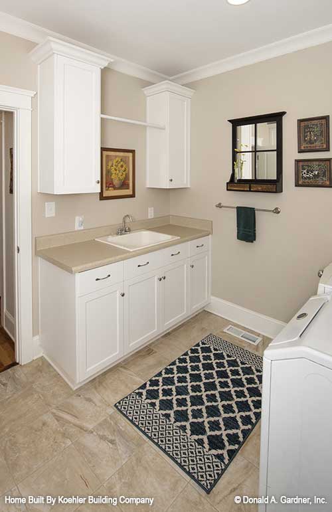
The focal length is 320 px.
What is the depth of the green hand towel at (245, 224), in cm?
300.6
